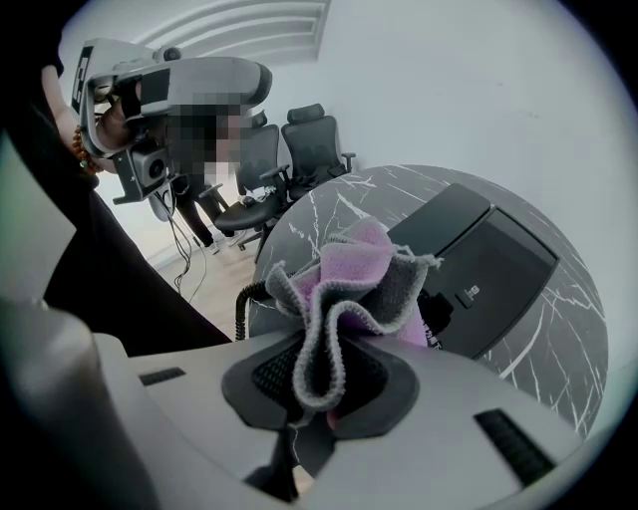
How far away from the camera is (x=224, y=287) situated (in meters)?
1.178

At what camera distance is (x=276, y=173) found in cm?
94.1

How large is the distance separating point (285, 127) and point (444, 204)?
1.627 m

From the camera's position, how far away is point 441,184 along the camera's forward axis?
1.086 feet

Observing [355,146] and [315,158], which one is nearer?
[355,146]

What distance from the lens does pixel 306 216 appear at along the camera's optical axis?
0.999 feet

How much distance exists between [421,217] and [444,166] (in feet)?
2.380

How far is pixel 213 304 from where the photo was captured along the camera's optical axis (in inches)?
42.12

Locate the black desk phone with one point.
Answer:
(488,264)

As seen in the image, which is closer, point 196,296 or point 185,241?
point 196,296

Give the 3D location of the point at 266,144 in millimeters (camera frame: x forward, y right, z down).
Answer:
(1070, -462, -917)

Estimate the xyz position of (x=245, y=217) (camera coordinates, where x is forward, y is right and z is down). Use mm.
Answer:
(986, -536, -254)

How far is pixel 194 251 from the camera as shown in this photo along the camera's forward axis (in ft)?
5.449

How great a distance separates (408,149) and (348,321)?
3.262 ft

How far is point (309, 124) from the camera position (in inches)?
45.33

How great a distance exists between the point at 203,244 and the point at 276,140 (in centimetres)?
141.5

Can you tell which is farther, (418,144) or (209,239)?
(209,239)

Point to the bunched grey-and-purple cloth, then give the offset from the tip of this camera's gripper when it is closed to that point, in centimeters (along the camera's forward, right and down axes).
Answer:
(344,290), offset (-1.2, 2.2, -2.9)

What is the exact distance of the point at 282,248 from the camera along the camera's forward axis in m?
0.245
